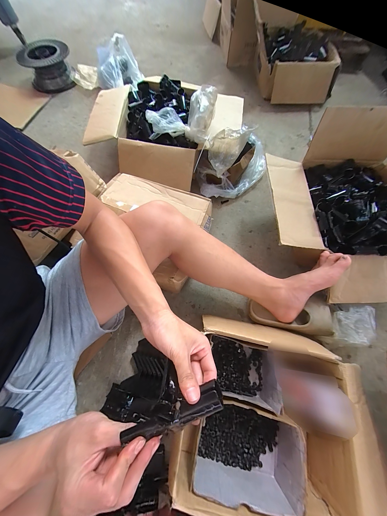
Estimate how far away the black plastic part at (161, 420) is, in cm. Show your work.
Edge pixels: (120, 444), (221, 393)
True span ≈ 13.9 cm
Span in the image = sqrt((221 - 120)^2 + (444 - 393)^2) = 113 px
Focal length ≈ 180 px
Distance = focal length * true span / span in the image = 180 * 13.9 / 113 = 22.1 cm
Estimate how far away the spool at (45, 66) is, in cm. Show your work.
Edge pixels: (15, 55), (68, 54)
True span ≈ 27.6 cm
Span in the image = sqrt((68 - 15)^2 + (55 - 54)^2) = 53 px
Distance = focal length * true span / span in the image = 180 * 27.6 / 53 = 93.7 cm
